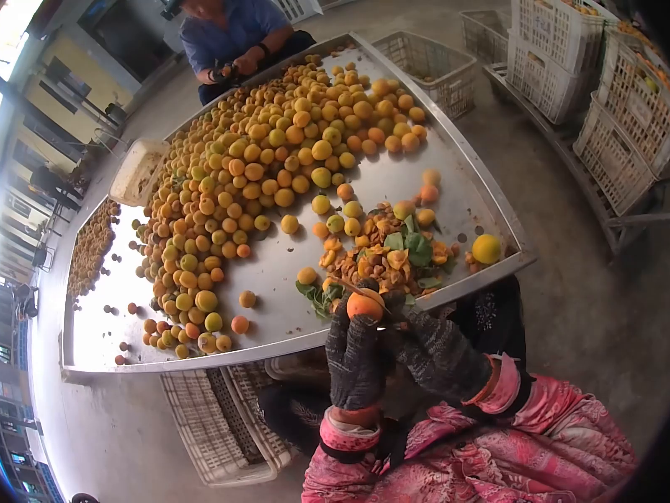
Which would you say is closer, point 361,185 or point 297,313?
point 297,313

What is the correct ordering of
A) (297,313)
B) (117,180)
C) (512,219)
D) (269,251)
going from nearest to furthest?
(512,219) → (297,313) → (269,251) → (117,180)

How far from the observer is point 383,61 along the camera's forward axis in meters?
0.600

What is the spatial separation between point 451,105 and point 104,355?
1728 millimetres

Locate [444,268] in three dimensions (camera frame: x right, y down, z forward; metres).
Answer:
(0.199, 0.032, 0.436)

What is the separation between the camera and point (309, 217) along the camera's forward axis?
1.969 feet

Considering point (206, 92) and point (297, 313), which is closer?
point (297, 313)

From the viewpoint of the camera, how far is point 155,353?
57.9cm

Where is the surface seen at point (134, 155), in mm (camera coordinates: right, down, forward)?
(-895, -422, 830)

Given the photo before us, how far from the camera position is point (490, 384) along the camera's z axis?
21.0 cm

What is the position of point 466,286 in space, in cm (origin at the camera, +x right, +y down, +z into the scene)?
(21.2, 5.8, 37.2)

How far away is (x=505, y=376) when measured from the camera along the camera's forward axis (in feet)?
0.690

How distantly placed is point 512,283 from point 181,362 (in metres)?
0.720

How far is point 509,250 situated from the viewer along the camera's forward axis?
404mm

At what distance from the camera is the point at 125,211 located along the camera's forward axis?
3.091 feet

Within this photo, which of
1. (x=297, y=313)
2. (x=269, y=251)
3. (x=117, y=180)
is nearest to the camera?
(x=297, y=313)

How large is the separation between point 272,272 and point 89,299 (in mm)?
1121

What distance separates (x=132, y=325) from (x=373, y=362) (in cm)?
84.8

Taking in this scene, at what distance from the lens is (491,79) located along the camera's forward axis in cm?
80.3

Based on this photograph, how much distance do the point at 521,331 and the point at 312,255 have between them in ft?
1.471

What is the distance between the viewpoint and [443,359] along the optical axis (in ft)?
0.700

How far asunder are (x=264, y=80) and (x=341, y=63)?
32.4 cm

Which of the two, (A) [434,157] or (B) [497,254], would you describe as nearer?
(B) [497,254]
